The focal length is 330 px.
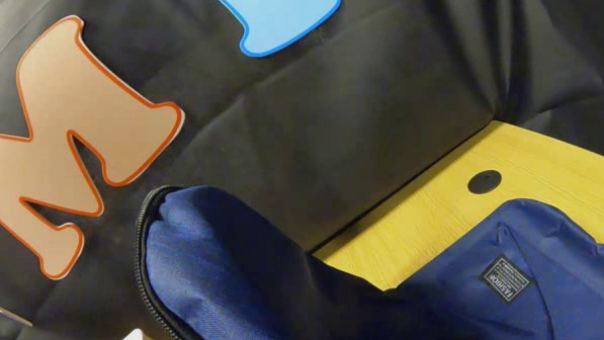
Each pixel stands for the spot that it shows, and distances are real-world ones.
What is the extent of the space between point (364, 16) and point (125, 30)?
32.7cm

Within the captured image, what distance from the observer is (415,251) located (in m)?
0.40

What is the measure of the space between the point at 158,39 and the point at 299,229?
0.37m

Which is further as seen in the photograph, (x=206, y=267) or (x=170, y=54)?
(x=170, y=54)

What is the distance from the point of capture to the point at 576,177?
0.31 metres

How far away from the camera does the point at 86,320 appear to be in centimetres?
42.4

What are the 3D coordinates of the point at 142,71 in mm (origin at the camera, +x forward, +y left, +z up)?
(375, 211, 155)

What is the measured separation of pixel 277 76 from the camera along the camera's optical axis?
41.8cm

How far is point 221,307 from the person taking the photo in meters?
0.10

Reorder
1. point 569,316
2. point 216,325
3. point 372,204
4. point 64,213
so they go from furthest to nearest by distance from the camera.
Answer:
point 372,204 → point 64,213 → point 569,316 → point 216,325

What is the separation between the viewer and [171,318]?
0.10 meters

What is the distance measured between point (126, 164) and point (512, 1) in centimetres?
66.2

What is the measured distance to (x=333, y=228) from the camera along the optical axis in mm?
490

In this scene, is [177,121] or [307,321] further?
[177,121]

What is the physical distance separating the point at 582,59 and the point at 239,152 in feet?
2.03

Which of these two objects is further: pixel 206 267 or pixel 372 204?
pixel 372 204

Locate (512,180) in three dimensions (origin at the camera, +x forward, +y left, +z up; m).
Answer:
(0.388, -0.294, -0.006)

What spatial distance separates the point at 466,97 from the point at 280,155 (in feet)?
1.06

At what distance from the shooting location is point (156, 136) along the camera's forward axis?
15.54 inches

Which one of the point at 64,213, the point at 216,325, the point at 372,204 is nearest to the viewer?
the point at 216,325

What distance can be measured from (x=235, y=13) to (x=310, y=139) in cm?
22.9

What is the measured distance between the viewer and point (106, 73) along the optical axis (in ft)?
1.18

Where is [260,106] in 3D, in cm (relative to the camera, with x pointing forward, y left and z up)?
(42.1, 5.6, 9.6)
